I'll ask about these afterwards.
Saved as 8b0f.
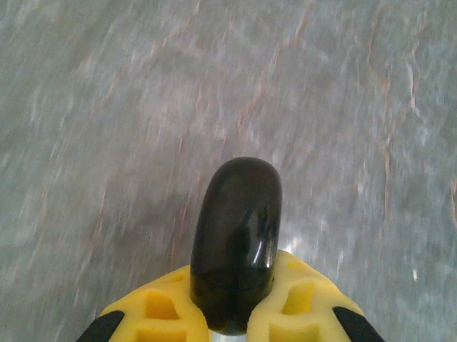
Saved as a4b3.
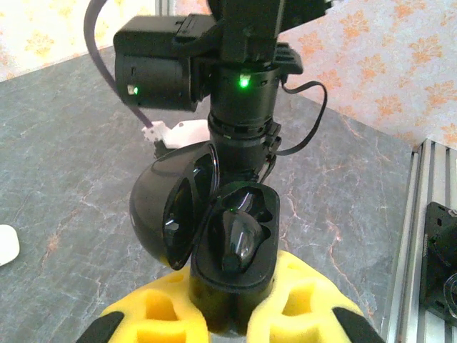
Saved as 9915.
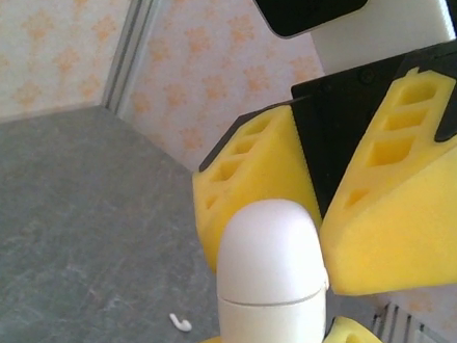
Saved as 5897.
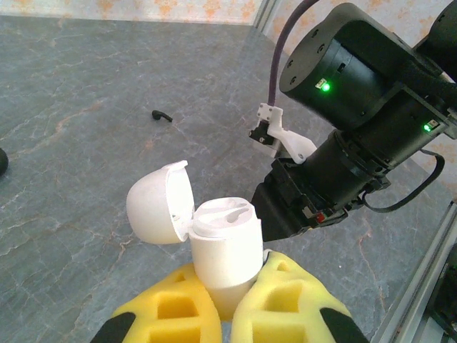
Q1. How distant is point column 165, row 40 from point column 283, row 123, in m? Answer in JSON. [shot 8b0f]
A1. {"result_m": 0.077}

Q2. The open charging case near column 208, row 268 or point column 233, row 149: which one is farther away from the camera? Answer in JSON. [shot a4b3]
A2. {"result": "point column 233, row 149"}

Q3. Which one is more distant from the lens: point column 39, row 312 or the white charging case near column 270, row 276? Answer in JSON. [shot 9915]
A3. {"result": "point column 39, row 312"}

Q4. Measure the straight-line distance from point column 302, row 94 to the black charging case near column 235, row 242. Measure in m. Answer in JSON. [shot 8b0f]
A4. {"result_m": 0.130}

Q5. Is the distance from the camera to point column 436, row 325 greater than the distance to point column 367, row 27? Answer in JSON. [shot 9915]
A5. {"result": true}

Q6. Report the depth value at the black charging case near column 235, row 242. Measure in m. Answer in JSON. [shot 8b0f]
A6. {"result_m": 0.061}

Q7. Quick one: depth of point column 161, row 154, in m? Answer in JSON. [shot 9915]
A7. {"result_m": 0.850}

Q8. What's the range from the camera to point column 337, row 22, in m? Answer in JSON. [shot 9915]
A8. {"result_m": 0.156}

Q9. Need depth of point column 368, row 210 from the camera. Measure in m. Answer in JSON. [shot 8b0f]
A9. {"result_m": 0.168}

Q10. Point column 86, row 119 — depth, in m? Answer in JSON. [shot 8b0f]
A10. {"result_m": 0.125}

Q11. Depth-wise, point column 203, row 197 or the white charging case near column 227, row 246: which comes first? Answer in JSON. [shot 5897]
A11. {"result": "white charging case near column 227, row 246"}

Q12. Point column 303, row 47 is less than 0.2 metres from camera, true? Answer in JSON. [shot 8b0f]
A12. {"result": true}

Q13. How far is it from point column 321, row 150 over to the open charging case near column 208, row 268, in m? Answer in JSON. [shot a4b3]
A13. {"result_m": 0.496}

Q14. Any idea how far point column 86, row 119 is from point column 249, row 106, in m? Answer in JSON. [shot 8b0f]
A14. {"result_m": 0.082}

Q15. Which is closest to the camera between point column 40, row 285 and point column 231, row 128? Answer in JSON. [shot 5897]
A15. {"result": "point column 40, row 285"}

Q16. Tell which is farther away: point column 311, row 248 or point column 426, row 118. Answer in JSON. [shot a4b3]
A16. {"result": "point column 426, row 118"}

